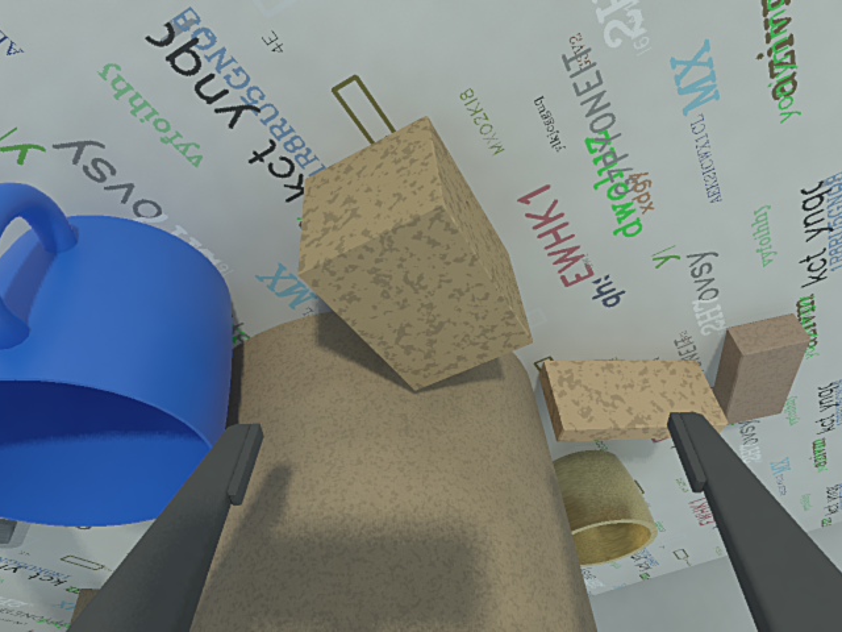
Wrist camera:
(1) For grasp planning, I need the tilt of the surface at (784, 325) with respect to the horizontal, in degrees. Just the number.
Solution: 90
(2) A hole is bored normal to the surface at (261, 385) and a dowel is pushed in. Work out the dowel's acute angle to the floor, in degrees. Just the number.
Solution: 1
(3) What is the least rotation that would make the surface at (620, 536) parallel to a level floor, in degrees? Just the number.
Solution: 86
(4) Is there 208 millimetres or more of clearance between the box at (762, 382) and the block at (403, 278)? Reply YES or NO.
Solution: NO
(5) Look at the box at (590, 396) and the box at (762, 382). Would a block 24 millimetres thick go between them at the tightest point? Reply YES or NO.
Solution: NO
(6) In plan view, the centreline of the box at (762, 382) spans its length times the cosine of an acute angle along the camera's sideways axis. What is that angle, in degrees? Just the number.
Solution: 76
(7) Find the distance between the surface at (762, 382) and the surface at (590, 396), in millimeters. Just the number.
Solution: 99
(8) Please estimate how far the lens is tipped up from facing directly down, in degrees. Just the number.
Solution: 47
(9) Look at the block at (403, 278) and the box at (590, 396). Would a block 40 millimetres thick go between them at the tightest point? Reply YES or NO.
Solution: YES
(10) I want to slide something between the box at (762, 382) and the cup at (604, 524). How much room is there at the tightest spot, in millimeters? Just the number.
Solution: 67
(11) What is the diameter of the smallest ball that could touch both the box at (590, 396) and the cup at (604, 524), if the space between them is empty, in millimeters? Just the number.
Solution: 73
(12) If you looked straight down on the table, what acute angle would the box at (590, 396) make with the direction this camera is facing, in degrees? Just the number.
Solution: 79
